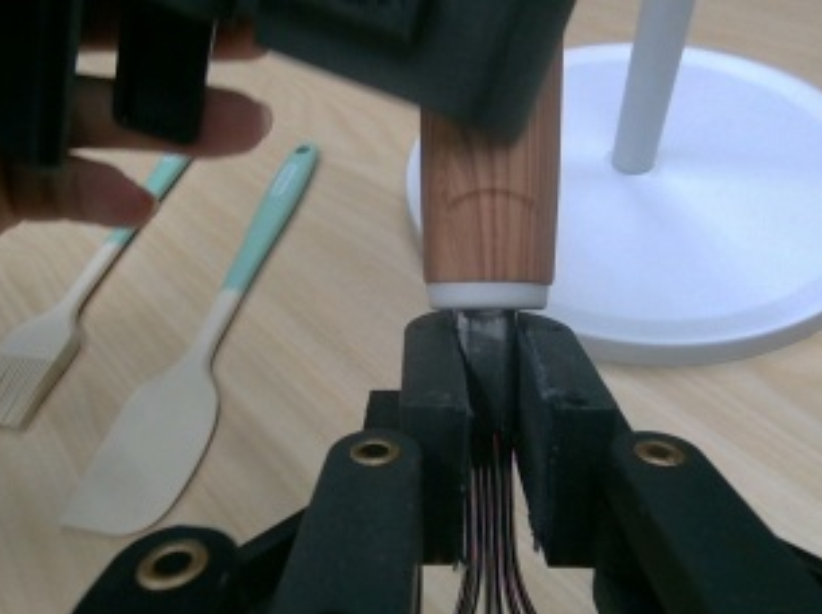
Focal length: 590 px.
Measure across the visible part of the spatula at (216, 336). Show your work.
Real size ≈ 18.5 cm
Endpoints: (105, 532), (311, 172)
Apparent size = √((311 - 105)² + (532 - 172)²) = 415 px
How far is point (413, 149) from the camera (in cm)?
28.8
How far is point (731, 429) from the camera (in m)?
0.195
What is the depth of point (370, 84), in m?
0.078
